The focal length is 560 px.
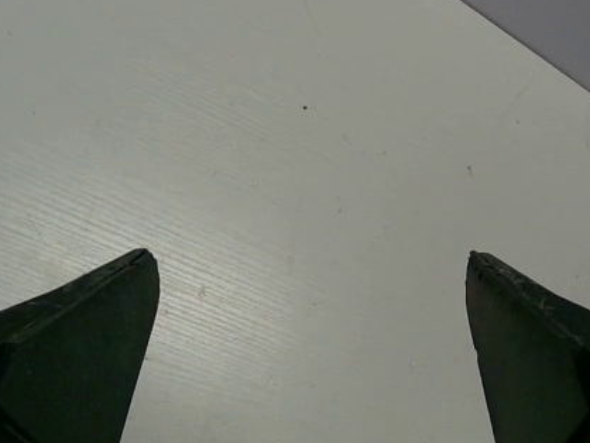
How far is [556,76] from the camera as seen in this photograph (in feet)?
1.831

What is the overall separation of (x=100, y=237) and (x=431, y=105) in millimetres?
293

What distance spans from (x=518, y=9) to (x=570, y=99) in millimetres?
118

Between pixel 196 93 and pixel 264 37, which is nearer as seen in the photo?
pixel 196 93

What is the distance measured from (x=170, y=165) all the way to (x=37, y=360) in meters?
0.284

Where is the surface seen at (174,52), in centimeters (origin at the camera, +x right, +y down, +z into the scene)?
(-8.3, -11.7, 38.5)

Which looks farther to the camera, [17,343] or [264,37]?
[264,37]

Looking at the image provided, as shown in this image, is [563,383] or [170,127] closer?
[563,383]

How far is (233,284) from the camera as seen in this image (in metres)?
0.368

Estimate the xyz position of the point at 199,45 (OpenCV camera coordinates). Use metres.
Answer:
(-0.068, -0.125, 0.395)

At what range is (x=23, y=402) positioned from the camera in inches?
3.51

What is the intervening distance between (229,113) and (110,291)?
0.287 metres

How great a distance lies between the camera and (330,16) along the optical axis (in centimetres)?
44.9

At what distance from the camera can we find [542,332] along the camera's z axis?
93 millimetres

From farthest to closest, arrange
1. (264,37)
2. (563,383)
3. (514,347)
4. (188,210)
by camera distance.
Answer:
(264,37) → (188,210) → (514,347) → (563,383)

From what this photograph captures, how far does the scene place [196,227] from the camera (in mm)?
366

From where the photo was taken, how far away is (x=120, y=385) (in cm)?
12.9

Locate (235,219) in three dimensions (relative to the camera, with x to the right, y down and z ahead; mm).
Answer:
(-40, -2, 378)

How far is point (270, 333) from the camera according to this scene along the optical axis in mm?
372

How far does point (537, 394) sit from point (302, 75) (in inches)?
14.20

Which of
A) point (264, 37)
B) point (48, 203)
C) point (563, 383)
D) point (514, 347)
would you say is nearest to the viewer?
point (563, 383)

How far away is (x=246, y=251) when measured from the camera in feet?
1.236

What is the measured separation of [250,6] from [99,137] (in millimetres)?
157
